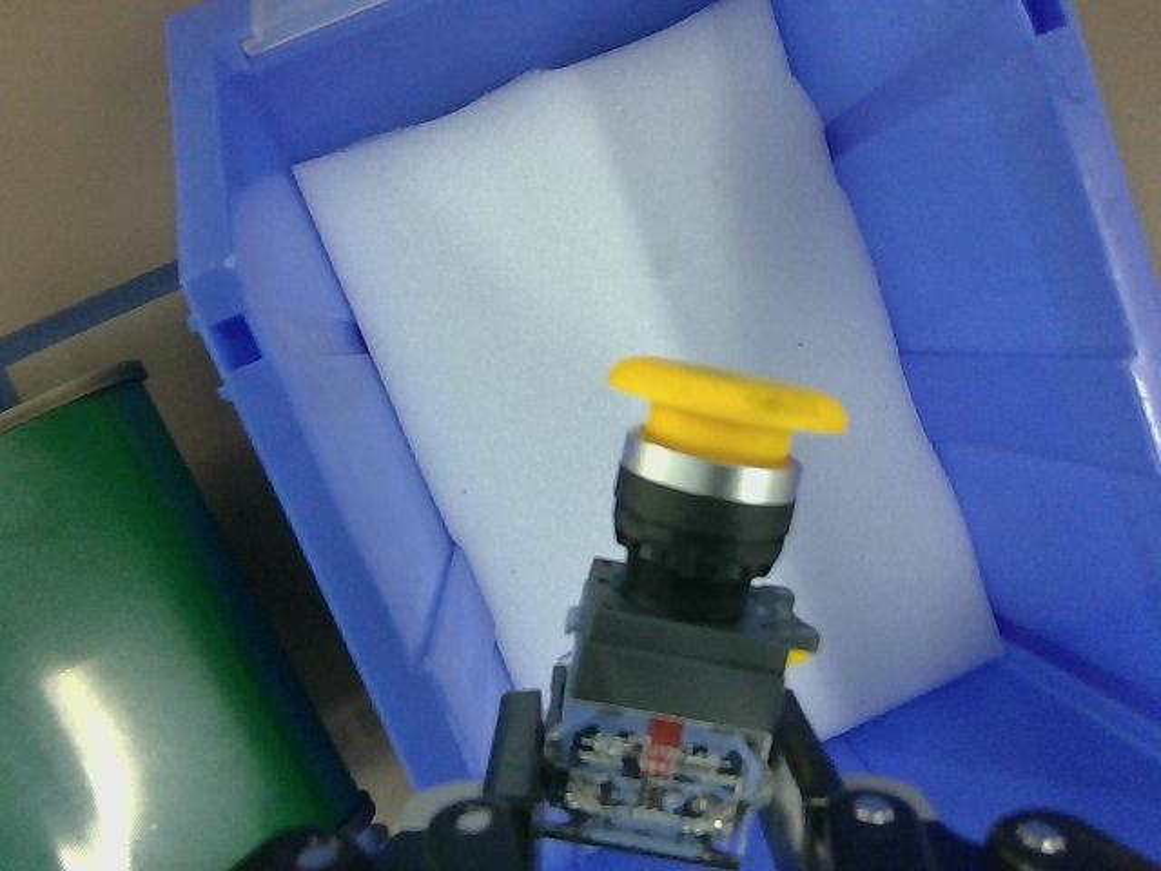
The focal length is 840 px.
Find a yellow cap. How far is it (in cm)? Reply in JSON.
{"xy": [719, 416], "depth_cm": 13.2}
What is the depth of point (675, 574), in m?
0.136
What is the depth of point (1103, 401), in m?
0.209
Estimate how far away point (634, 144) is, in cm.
28.7
